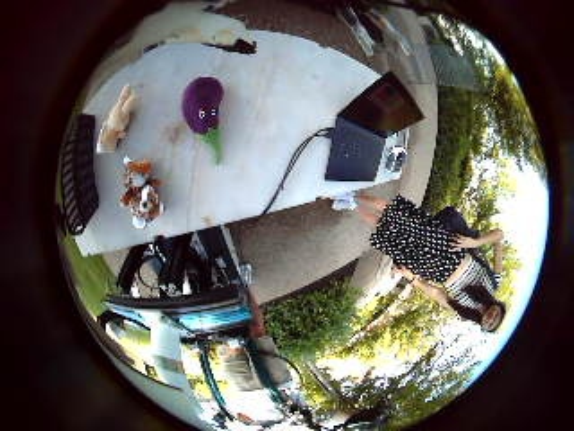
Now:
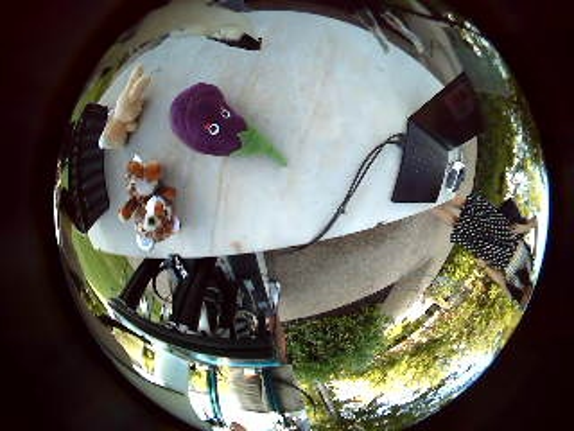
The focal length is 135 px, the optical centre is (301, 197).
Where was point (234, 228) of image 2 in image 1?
[204, 207]
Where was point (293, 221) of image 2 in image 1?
[246, 197]
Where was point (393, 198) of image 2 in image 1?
[327, 178]
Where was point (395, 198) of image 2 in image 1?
[329, 177]
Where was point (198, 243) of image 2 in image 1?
[177, 221]
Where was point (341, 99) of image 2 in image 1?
[277, 106]
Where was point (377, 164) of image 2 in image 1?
[307, 152]
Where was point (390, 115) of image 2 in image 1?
[319, 114]
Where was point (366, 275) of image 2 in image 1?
[330, 251]
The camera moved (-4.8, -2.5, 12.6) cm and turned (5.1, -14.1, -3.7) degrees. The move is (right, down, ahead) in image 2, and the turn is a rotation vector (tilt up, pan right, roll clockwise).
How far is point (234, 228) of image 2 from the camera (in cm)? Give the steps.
In image 1: (204, 207)
Lens distortion: too large to triangulate
Estimated depth: about 27.2 cm
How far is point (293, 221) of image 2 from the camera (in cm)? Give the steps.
In image 1: (246, 197)
Lens distortion: small
Corrected for the turn = (246, 197) rotated by (-5.1, 14.1, 3.7) degrees = (281, 206)
Shift in y = 206 - 221 = -15 px
Pixels from centre = 206 - 197 = 9 px
Depth = (focal length * move down - pixels from centre * move ahead) / shift = (135 * (-2.5) - 9 * 12.6) / (-15) = (-337.5 - 113.4) / (-15) = -450.9 / (-15) = 30.1 cm
